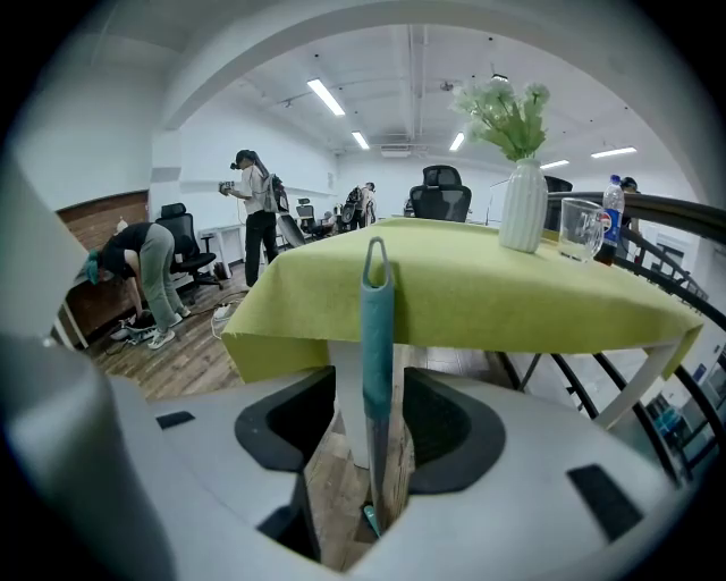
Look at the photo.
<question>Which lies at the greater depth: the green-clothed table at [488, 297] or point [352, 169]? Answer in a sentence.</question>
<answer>Ranking the green-clothed table at [488, 297] and point [352, 169] by depth, the farther comes out as point [352, 169].</answer>
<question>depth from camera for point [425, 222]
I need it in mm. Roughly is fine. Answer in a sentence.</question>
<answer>In this image, the depth of point [425, 222] is roughly 381 millimetres.</answer>
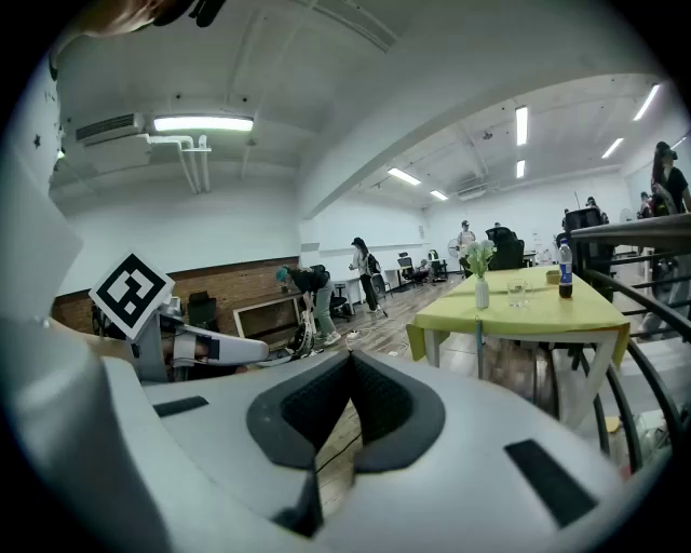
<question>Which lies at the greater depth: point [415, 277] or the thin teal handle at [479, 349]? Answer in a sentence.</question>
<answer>Ranking point [415, 277] and the thin teal handle at [479, 349] by depth, the farther comes out as point [415, 277].</answer>
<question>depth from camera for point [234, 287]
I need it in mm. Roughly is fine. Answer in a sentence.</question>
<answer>In this image, the depth of point [234, 287] is roughly 2611 millimetres.</answer>
